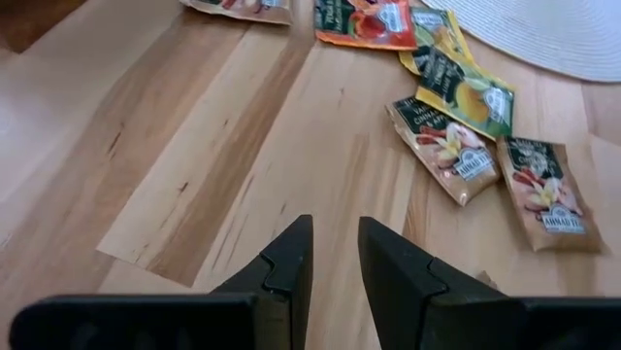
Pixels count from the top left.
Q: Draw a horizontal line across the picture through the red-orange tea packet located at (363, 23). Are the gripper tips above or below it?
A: Below.
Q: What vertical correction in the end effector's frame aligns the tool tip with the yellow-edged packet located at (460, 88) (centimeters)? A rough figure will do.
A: 4 cm up.
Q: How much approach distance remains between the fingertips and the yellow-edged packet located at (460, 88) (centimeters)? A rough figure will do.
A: Approximately 13 cm.
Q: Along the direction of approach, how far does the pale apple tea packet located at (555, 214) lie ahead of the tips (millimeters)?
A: Approximately 72 mm.
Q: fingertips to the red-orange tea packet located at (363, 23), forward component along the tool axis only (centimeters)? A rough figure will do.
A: Approximately 16 cm.
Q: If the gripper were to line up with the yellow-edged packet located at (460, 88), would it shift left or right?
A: Right.
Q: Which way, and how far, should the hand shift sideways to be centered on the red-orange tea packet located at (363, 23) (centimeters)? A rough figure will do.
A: 3 cm right.
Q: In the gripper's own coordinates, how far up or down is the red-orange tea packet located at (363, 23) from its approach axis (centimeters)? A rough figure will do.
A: 8 cm up.
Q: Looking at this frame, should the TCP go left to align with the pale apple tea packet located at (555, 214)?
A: Nope.
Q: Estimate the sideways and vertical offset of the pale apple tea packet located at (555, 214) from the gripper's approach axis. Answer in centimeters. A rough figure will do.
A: 14 cm right; 3 cm down.
